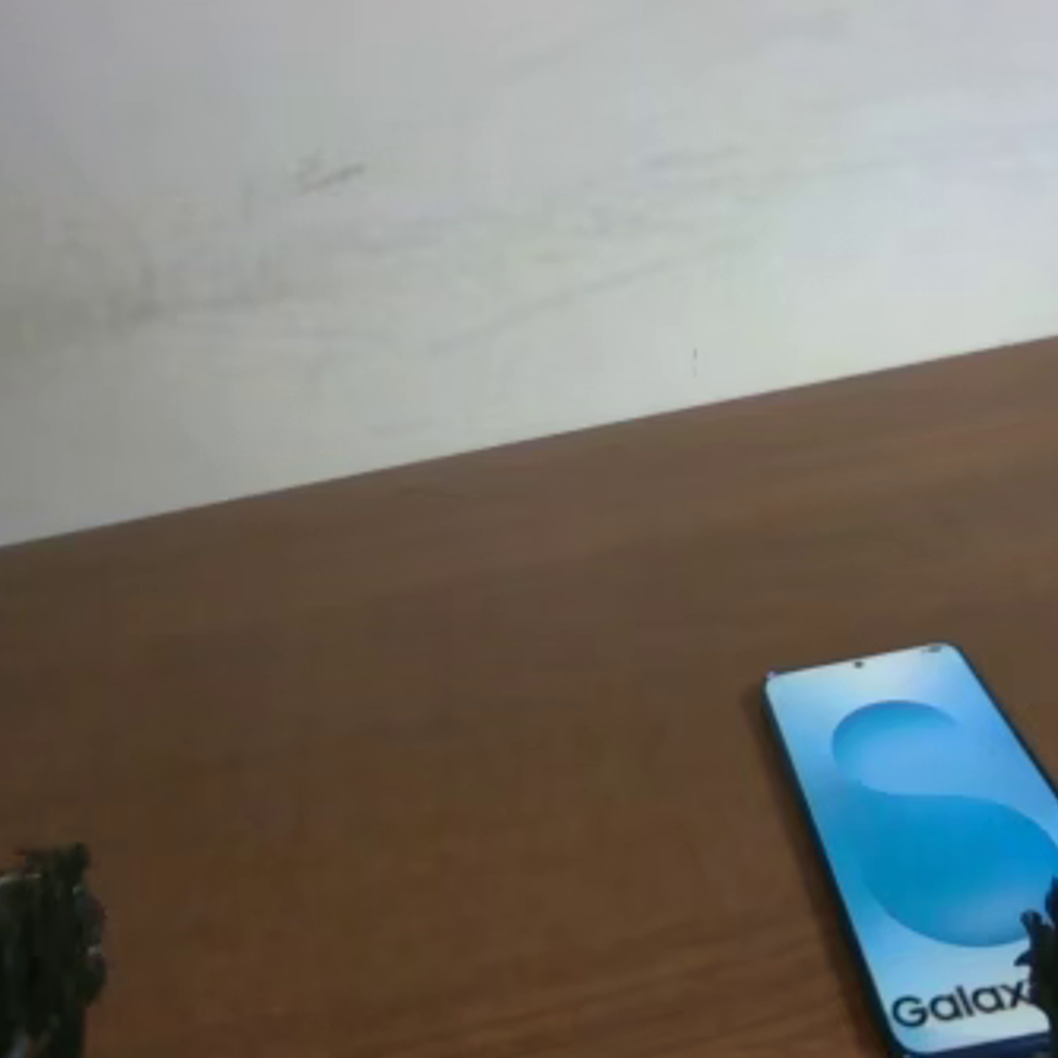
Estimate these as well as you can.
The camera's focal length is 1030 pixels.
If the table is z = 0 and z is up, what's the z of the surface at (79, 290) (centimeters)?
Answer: 13.9 cm.
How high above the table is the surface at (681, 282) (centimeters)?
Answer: 7.8 cm.
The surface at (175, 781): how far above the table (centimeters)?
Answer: 0.0 cm.
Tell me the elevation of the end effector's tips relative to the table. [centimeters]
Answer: 17.2 cm.
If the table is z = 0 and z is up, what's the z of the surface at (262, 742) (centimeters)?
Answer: 0.0 cm.
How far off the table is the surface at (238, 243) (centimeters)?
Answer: 14.7 cm.
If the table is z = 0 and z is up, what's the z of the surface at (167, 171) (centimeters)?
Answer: 18.9 cm.
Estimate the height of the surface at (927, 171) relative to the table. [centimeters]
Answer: 11.4 cm.
